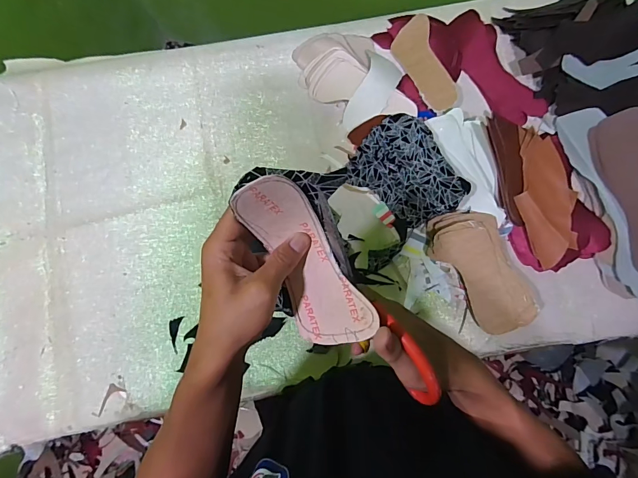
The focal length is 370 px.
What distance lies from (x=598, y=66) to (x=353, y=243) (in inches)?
18.33

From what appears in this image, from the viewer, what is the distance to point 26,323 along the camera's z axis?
1.993 feet

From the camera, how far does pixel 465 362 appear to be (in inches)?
12.54

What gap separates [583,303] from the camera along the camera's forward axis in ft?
1.88

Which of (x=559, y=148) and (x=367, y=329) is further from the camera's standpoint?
(x=559, y=148)

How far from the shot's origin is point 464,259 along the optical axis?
54.7cm

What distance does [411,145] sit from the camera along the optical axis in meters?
0.57

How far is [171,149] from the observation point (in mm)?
640

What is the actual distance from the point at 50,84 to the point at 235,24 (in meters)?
0.74

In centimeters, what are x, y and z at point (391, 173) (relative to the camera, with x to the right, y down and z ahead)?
(11.5, -10.3, 58.4)

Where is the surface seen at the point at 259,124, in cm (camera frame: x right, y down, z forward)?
(-10.0, -19.5, 64.4)

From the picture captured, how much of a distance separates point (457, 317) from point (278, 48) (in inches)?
21.38

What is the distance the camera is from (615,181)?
55.3 cm

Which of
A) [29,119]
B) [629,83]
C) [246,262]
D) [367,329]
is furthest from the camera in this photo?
[29,119]

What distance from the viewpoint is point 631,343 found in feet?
3.67

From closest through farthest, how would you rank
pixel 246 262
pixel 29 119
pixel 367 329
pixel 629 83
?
pixel 367 329 → pixel 246 262 → pixel 629 83 → pixel 29 119

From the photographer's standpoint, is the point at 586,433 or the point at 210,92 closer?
the point at 210,92

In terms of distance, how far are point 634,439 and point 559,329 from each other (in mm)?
938

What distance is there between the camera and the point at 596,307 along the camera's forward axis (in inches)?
22.31

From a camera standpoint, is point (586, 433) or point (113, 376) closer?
point (113, 376)

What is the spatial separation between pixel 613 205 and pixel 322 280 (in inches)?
20.13

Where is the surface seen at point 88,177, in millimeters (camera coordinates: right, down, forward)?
(-381, -103, 642)

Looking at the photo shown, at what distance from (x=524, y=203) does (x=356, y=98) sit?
31.1 cm
